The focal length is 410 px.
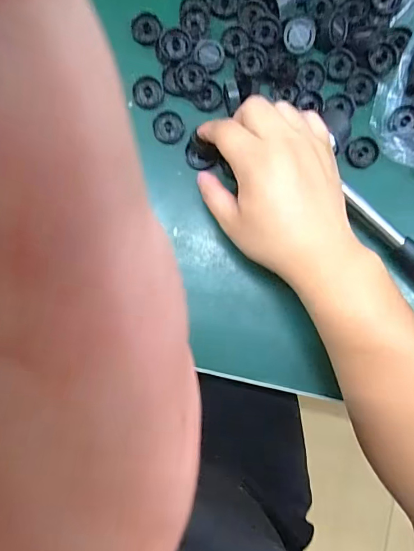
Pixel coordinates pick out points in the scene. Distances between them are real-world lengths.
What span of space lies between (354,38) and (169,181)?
0.630ft

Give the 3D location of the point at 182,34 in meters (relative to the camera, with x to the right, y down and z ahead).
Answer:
(-0.020, -0.194, 0.327)

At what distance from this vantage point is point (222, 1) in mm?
341

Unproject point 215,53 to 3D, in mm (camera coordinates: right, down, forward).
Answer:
(7, -183, 334)

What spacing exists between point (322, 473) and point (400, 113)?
0.433 m

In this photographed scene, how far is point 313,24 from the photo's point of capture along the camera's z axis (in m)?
0.331

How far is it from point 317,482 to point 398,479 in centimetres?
26.0

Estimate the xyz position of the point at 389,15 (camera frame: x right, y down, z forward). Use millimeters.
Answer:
(150, -215, 335)

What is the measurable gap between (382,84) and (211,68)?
0.143m

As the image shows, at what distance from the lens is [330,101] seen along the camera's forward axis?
1.103 feet

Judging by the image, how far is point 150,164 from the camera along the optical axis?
33.4 centimetres

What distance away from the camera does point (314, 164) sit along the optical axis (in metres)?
0.270

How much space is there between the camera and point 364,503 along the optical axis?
480 millimetres

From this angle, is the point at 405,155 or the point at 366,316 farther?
the point at 405,155

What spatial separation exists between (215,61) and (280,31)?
0.058 m

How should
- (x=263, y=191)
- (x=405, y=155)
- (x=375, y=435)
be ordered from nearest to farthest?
(x=263, y=191)
(x=375, y=435)
(x=405, y=155)

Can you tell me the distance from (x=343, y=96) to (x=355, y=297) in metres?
0.181

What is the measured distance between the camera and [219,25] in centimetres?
33.7

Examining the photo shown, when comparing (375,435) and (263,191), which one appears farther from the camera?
(375,435)

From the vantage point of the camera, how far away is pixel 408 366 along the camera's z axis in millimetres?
263

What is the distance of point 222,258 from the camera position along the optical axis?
1.093 feet

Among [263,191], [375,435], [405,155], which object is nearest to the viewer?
[263,191]
